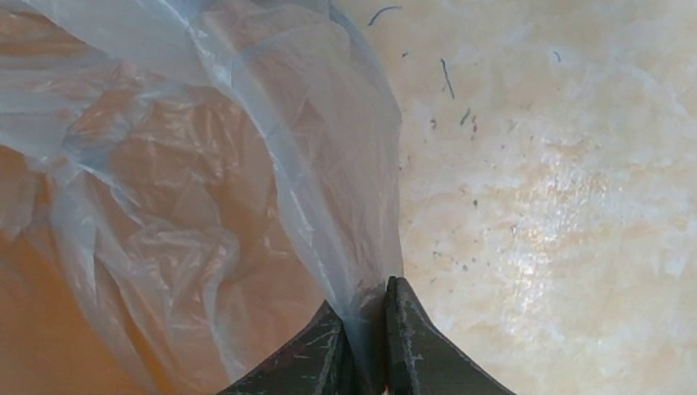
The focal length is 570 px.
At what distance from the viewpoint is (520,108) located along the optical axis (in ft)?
1.122

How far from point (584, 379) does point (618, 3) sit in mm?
241

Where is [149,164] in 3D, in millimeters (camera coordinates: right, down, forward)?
(-99, -16, 294)

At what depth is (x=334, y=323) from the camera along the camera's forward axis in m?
0.112

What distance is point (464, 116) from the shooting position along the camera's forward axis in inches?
13.68

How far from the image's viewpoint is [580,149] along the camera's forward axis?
34.2 centimetres

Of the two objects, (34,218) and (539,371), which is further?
(539,371)

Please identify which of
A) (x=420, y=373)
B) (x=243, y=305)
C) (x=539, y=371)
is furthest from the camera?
(x=539, y=371)

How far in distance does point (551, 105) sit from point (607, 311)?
5.49 inches

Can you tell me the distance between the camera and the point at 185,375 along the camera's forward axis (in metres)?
0.289

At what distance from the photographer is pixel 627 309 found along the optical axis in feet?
1.170

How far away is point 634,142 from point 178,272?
27.2cm

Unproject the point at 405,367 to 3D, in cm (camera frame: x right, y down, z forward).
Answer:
(0.9, 2.6, 8.7)

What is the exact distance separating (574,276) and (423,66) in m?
0.165

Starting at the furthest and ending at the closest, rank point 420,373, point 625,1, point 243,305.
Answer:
point 625,1 → point 243,305 → point 420,373

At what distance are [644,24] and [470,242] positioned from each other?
16.6 centimetres

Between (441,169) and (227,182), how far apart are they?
0.136 m

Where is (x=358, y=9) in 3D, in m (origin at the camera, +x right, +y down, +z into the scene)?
(0.007, -0.112, 0.344)

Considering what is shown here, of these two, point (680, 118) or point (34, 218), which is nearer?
point (34, 218)

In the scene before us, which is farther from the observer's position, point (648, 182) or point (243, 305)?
point (648, 182)

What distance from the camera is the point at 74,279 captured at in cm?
28.9

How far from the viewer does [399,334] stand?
10.3 centimetres

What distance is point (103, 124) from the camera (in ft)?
0.965
